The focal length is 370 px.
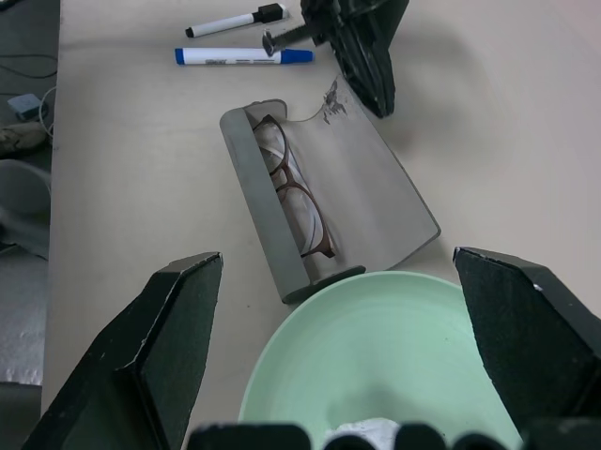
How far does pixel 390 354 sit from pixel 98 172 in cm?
22.5

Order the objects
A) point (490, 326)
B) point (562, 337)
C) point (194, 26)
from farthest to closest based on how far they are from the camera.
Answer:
point (194, 26) > point (490, 326) > point (562, 337)

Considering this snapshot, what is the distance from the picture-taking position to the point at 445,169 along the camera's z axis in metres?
0.282

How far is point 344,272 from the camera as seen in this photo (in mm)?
235

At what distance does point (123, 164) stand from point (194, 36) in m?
0.145

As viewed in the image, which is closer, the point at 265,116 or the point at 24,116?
the point at 265,116

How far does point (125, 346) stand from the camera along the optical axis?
0.202ft

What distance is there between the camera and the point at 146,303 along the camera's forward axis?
7.0cm

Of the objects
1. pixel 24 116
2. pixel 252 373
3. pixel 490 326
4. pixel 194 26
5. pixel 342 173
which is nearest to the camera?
pixel 490 326

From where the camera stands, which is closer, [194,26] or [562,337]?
[562,337]

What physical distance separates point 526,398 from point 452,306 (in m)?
0.164

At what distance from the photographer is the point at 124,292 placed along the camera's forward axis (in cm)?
21.9

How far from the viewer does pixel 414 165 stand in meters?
0.282

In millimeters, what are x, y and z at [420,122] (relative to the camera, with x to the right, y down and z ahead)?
(100, -86, 302)

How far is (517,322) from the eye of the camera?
76mm

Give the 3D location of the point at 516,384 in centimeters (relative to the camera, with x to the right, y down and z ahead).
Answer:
(4.6, 3.3, 7.7)

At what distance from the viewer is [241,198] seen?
0.253 metres

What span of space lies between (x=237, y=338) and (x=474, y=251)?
0.503 feet

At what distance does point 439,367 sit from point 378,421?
49 mm

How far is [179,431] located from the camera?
74mm

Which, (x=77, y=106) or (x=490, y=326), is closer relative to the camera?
(x=490, y=326)

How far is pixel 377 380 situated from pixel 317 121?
0.618ft

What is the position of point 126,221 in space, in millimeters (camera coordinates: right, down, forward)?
(-111, -4, 239)
